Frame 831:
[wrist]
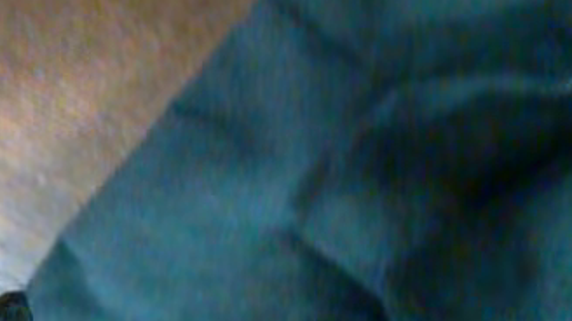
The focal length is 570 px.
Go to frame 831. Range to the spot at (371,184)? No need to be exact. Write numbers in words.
one hundred sixty-seven millimetres
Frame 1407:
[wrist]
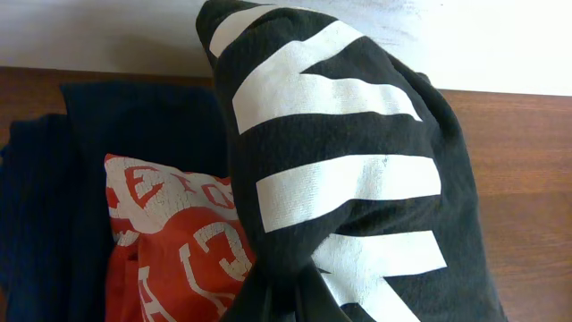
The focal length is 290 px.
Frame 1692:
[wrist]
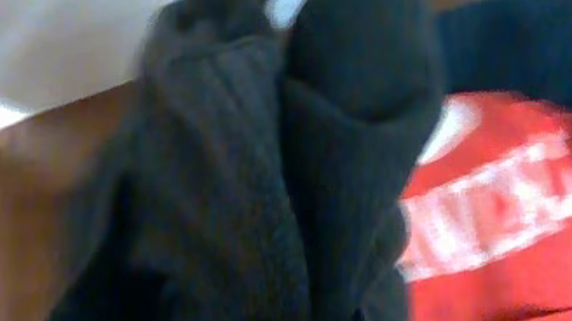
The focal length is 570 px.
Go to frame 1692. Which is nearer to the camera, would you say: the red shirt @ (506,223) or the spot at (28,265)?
the red shirt @ (506,223)
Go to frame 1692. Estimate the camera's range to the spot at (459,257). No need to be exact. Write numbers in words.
two hundred fifty-nine millimetres
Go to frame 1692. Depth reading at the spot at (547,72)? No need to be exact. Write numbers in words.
two hundred seventy-one millimetres
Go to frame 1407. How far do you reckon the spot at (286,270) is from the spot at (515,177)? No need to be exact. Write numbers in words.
four hundred thirty-one millimetres
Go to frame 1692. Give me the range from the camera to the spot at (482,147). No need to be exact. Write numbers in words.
two hundred sixty millimetres
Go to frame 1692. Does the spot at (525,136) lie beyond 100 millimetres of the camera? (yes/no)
yes
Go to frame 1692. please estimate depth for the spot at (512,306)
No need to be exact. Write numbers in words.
two hundred fifty millimetres
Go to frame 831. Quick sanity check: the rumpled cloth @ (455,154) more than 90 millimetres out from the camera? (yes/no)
yes
